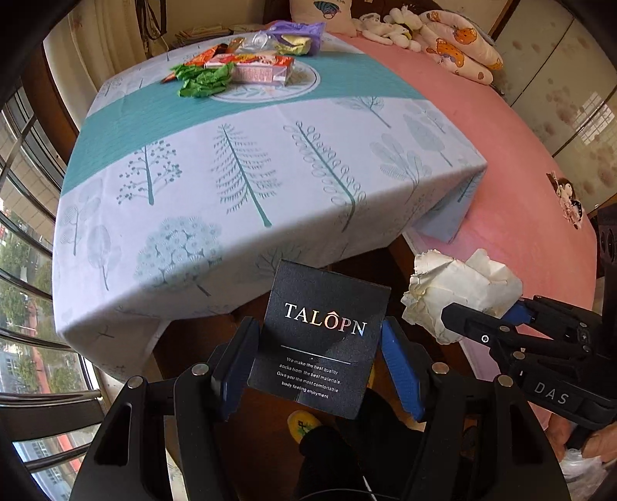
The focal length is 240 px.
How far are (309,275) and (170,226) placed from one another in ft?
0.544

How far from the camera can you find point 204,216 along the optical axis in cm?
20.4

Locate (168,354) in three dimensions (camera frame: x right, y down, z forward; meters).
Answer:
(-0.537, 0.331, 0.678)

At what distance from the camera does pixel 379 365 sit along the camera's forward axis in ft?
2.563

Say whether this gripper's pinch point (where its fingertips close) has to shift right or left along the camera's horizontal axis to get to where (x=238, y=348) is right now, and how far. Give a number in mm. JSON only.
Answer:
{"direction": "left", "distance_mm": 31}

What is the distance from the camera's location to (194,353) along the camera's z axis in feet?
2.310

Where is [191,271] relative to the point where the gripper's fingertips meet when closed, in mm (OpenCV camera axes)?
(-115, -26, 63)

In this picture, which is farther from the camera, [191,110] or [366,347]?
[191,110]

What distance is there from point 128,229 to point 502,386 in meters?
0.301

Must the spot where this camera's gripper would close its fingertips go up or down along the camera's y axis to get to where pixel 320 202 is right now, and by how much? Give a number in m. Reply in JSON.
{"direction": "up", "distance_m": 0.094}

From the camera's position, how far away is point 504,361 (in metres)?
0.078

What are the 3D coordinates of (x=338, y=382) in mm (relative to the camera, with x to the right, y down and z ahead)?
(9, 58, 102)

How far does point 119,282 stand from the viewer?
0.546ft

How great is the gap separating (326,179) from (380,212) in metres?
0.092

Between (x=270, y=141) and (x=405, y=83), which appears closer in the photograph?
(x=270, y=141)

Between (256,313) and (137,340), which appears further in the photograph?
(256,313)

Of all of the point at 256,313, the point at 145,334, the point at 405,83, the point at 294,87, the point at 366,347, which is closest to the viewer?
the point at 366,347

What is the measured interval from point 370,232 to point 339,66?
0.363 meters

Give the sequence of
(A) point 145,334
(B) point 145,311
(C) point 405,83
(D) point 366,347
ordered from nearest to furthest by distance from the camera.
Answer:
(D) point 366,347 < (B) point 145,311 < (A) point 145,334 < (C) point 405,83

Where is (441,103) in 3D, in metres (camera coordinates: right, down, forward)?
(0.467, -0.601, 0.656)

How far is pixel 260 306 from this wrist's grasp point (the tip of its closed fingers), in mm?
713

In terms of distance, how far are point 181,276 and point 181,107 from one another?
0.885ft

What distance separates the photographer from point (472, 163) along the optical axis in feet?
1.021

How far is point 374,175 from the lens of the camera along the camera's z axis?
25.3 centimetres

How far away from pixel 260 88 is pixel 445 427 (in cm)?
42.0

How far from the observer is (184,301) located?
0.235 meters

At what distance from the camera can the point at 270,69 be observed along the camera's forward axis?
26.6cm
